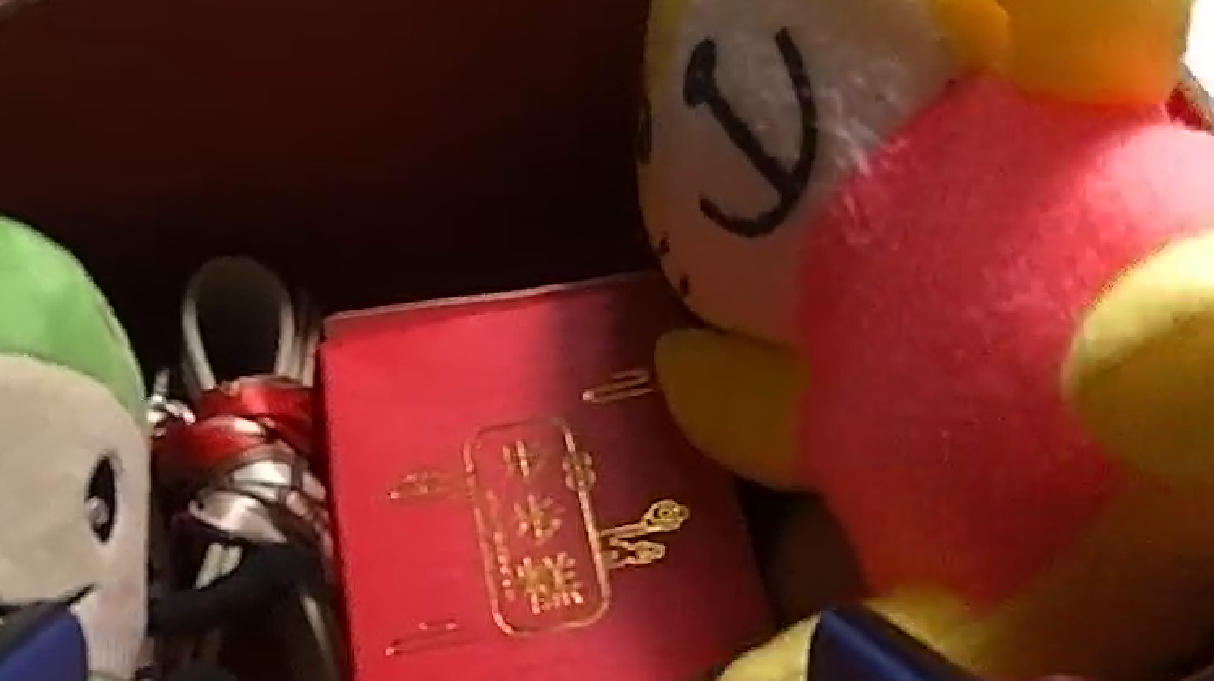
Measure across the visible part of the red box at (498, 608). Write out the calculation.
True size: about 7.9 cm
Opposite edges: (347, 629), (756, 575)
Size in the image = sqrt((756 - 347)^2 + (629 - 575)^2) = 413 px
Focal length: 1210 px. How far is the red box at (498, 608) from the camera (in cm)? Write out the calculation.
Distance = focal length * true size / size in the image = 1210 * 7.9 / 413 = 23.1 cm
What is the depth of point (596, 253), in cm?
30.5
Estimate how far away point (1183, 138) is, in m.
0.148
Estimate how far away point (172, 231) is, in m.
0.272
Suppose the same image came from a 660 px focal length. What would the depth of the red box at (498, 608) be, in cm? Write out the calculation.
Distance = focal length * true size / size in the image = 660 * 7.9 / 413 = 12.6 cm
